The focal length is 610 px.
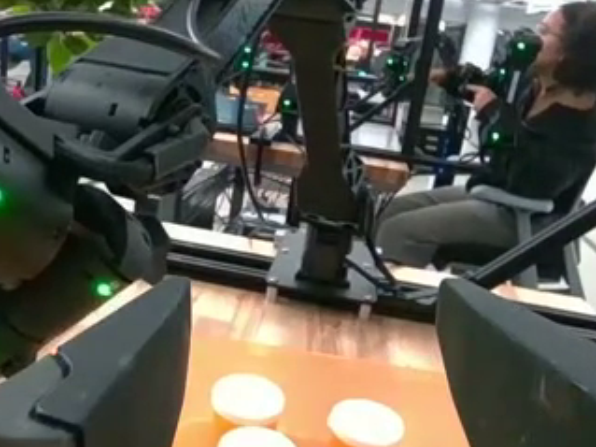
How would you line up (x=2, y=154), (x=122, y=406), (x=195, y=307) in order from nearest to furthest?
1. (x=122, y=406)
2. (x=2, y=154)
3. (x=195, y=307)

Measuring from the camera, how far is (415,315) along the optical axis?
712 millimetres

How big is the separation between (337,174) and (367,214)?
7.3 centimetres

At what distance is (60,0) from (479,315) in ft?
1.741

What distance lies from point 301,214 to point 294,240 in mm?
111

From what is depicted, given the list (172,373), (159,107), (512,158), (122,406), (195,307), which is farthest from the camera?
(512,158)

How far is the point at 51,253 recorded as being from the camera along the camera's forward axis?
0.205m

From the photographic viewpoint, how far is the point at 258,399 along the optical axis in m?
0.387

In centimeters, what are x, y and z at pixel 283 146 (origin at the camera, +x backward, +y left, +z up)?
(-169.8, 4.4, 21.6)

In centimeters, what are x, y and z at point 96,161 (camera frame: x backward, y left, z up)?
(-21.4, 7.3, 2.2)

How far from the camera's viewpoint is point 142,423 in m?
0.078

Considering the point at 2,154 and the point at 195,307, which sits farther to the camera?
the point at 195,307

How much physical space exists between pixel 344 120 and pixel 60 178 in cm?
42.2

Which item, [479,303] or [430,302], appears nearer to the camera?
[479,303]

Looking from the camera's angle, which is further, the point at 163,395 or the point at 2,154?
the point at 2,154

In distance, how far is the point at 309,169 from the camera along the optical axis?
650 mm

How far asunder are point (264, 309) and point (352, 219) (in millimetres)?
142

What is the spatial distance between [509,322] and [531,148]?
5.291ft

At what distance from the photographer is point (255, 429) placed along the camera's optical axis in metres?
0.355

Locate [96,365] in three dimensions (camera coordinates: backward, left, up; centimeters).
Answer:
(-7.0, 2.4, -1.7)

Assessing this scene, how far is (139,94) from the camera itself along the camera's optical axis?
26.3 cm

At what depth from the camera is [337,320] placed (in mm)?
684

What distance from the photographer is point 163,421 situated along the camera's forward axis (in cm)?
8.8
